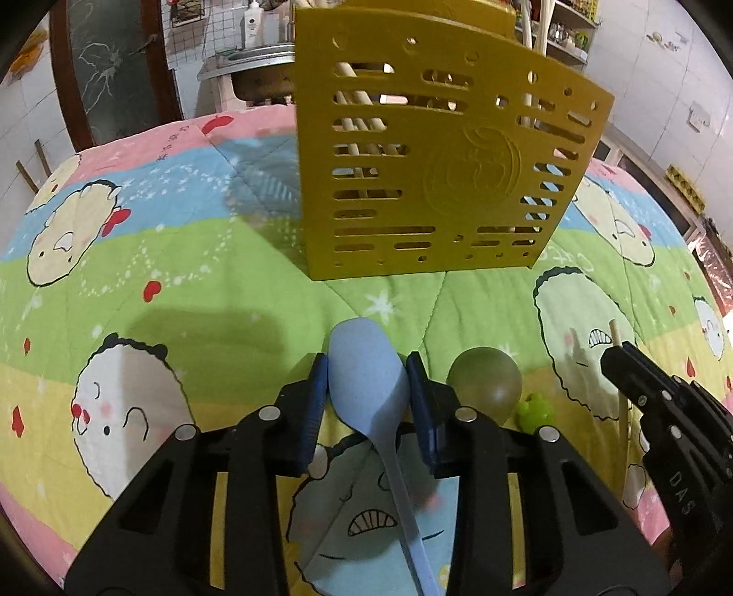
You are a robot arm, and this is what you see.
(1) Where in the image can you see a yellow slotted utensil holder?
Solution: (440, 184)
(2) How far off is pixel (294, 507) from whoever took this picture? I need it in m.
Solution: ~0.088 metres.
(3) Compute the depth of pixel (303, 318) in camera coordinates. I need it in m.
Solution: ~0.137 metres.
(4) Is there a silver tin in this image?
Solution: No.
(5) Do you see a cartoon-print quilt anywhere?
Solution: Yes.
